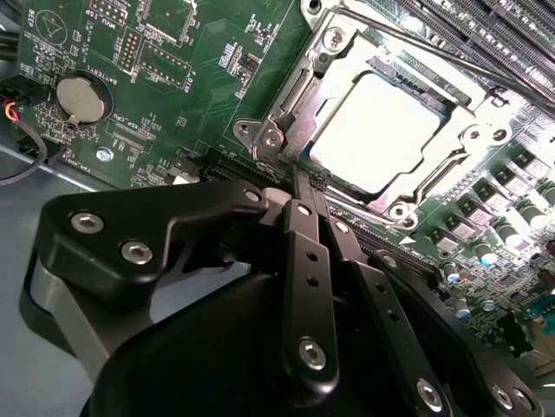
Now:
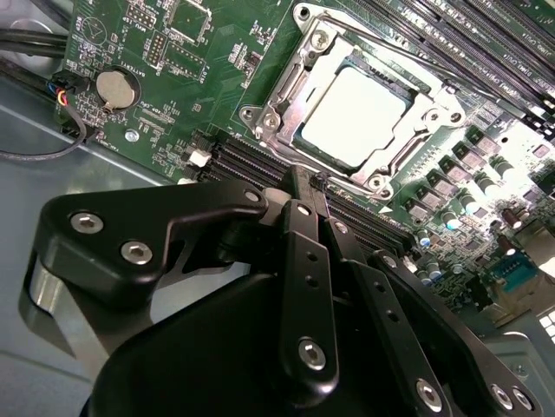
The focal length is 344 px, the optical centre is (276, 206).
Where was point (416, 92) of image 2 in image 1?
[454, 104]
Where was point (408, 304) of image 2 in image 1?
on the gripper
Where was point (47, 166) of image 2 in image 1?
out of view
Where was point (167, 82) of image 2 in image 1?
[145, 90]
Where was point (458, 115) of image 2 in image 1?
[502, 132]
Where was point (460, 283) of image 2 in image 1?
[490, 320]
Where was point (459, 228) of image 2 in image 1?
[494, 263]
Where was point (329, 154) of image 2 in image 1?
[342, 178]
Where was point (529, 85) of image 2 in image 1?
out of view
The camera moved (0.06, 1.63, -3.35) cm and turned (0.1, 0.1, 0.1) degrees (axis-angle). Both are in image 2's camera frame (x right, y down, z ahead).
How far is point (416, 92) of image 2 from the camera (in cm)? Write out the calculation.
Match in image 1: (454, 104)
Lens distortion: small
Corrected for the turn = (454, 104) rotated by (-0.1, -0.1, -0.1) degrees = (453, 104)
Disparity in x = 453 − 416 = 37 px
Pixels from centre = 453 − 276 = 177 px
Depth = (focal length × move right − pixels from centre × move ahead) / disparity = (344 × 0.06 − 177 × (-3.35)) / 37 = (20.64 − (-592.95)) / 37 = 613.59 / 37 = 16.6 cm
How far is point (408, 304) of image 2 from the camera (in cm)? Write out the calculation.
Match in image 1: it moves with the camera, so can't triangulate
Depth by eye ≈ 10.4 cm
